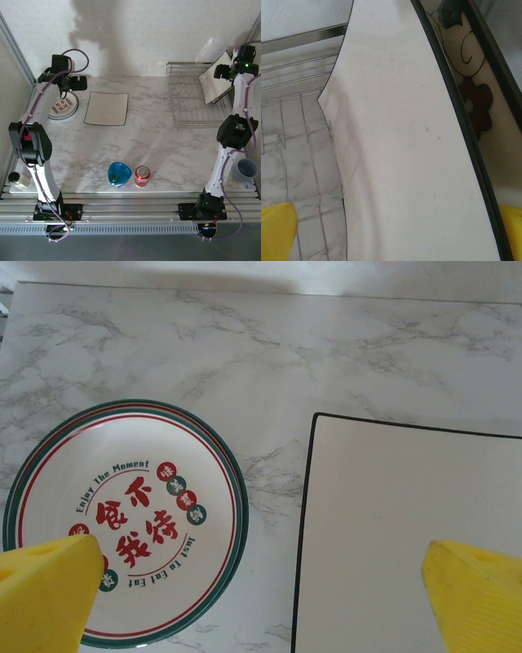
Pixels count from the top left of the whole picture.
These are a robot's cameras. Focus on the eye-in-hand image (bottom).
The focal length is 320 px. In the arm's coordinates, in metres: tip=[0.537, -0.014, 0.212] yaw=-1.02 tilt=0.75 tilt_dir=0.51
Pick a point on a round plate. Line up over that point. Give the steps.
Round plate: at (122, 522)
Going straight down, the gripper lands at: (255, 539)
Error right in the picture ≈ -0.108 m
Error up in the picture ≈ 0.013 m
Picture right, in the arm's axes = (cos(yaw), sin(yaw)) = (cos(-1.02), sin(-1.02)) = (0.523, -0.852)
Picture up, in the arm's axes = (-sin(yaw), cos(yaw)) = (0.852, 0.523)
Move = error right * picture right + error up * picture up = -0.108 * (0.523, -0.852) + 0.013 * (0.852, 0.523) = (-0.045, 0.099) m
Goal = tip + move = (0.537, -0.014) + (-0.045, 0.099) = (0.492, 0.085) m
Distance to move = sqrt((-0.045)^2 + 0.099^2) = 0.109 m
Already lined up (within 0.02 m)? 0.109 >= 0.02, so no
